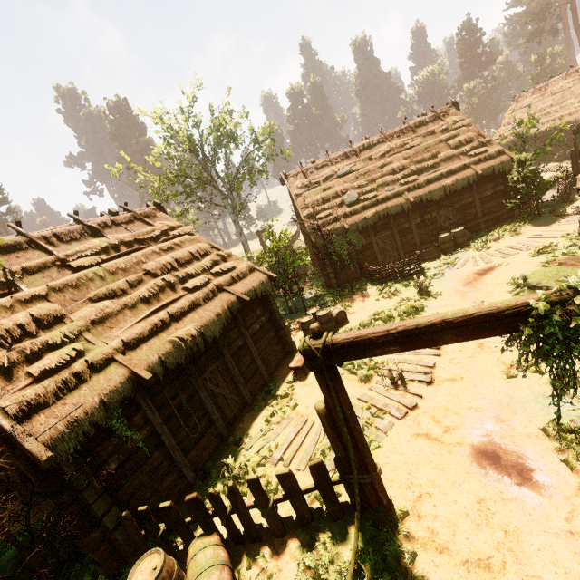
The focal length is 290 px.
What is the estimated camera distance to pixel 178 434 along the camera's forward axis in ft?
25.0

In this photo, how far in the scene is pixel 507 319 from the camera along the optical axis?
3383 millimetres

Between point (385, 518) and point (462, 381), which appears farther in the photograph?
point (462, 381)

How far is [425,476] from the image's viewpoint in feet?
18.3

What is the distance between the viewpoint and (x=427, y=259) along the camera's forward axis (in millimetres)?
16391

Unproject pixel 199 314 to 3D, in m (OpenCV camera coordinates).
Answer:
(-2.73, 0.73, 8.77)

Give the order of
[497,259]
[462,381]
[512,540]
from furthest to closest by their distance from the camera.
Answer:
[497,259] > [462,381] > [512,540]

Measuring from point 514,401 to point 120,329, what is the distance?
9478mm

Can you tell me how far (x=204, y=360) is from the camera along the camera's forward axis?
8758 millimetres

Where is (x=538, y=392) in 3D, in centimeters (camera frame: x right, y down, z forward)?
(537, 222, 627)

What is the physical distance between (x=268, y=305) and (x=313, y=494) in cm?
690

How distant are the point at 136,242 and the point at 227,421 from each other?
704 cm

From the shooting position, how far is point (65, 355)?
620 centimetres

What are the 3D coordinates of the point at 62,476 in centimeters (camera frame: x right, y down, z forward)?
(-435, 357, 556)

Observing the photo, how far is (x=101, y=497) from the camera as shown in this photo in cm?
578

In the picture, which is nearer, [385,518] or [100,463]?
[385,518]

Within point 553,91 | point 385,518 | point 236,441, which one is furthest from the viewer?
point 553,91

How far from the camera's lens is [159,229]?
450 inches

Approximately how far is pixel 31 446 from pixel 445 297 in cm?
1302

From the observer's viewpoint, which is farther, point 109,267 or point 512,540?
point 109,267

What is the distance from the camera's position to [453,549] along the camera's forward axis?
443 centimetres

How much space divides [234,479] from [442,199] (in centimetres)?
1785

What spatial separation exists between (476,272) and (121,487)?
48.0 feet
